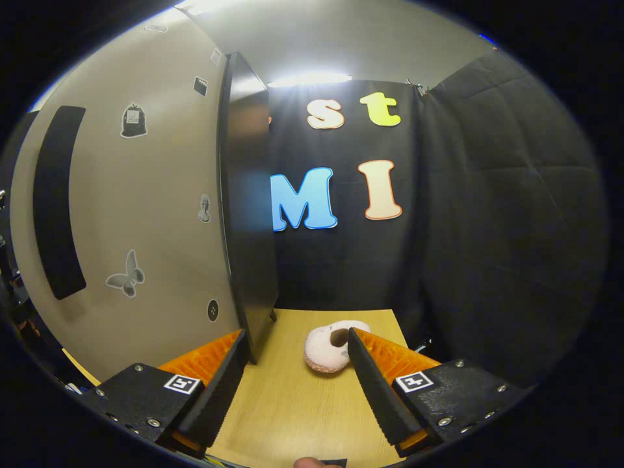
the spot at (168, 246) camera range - 8.0 in
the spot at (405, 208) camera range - 32.7 in
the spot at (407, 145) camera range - 33.2 in
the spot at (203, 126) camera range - 10.5 in
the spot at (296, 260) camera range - 34.1 in
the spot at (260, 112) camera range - 19.8 in
